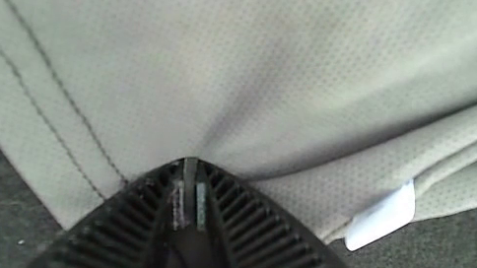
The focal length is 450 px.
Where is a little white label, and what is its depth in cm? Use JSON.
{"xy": [382, 215], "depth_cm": 16.4}
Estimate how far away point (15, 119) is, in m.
0.151
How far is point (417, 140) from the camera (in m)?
0.159
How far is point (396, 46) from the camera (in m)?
0.144
